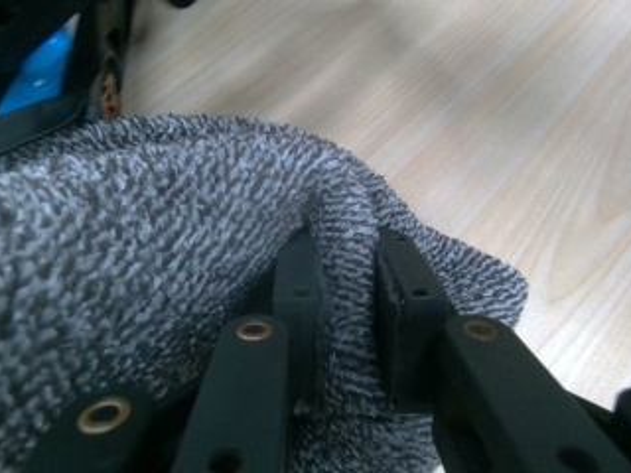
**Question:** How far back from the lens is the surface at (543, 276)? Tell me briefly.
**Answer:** 15.2 cm from the camera.

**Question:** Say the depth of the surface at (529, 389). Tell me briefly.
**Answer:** Somewhere near 5.7 cm.

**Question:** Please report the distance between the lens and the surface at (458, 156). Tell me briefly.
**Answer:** Roughly 15.9 cm.

